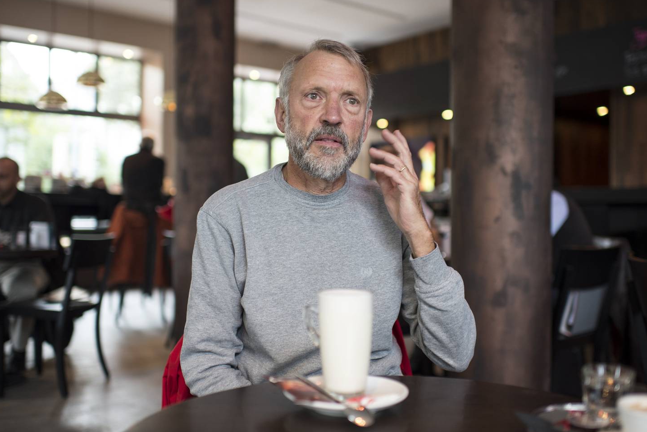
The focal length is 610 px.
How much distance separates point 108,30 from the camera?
8.80 meters

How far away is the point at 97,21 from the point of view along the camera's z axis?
28.5ft

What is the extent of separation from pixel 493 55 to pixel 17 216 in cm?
305

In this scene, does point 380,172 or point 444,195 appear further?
point 444,195

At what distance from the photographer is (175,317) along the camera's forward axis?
4027 mm

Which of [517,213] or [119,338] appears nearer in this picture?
[517,213]

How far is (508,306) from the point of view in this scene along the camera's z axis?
1.88 metres

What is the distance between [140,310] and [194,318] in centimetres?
491

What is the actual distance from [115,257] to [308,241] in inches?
202

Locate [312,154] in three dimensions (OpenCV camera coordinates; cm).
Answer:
(-2, -12, 124)

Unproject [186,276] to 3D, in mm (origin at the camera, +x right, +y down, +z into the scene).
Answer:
(-883, 388, 3937)

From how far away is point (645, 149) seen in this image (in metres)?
6.75

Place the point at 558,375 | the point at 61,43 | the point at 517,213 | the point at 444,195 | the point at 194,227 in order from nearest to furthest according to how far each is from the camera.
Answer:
the point at 517,213 → the point at 558,375 → the point at 194,227 → the point at 444,195 → the point at 61,43

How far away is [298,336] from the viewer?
3.67 ft

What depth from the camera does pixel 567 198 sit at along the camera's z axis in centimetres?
290

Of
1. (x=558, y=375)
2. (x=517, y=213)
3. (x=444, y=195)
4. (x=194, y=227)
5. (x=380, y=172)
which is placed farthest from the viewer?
(x=444, y=195)

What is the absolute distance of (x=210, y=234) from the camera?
1189 mm

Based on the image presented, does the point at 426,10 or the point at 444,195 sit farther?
the point at 426,10

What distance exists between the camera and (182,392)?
45.0 inches

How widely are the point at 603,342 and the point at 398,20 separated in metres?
7.13

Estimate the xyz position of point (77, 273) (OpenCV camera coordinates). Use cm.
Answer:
(-268, 63, 666)

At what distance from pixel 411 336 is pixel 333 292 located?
53 centimetres

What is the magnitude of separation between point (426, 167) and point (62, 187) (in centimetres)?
522
